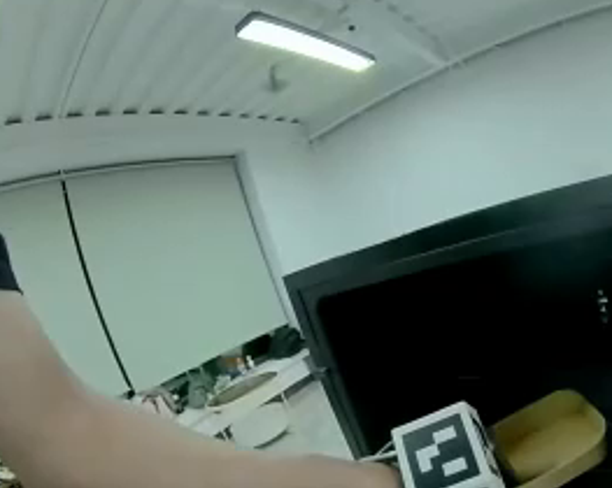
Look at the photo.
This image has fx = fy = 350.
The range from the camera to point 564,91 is 264 centimeters.
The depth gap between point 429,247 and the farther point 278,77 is 328 centimeters.
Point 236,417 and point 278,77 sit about 304 centimeters from each other.
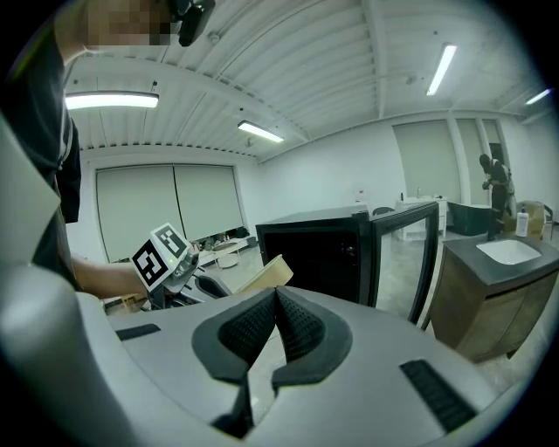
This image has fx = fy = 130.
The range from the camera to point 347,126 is 270 centimeters.
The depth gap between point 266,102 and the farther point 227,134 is 76 centimeters.
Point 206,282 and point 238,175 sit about 408 centimeters from each other.
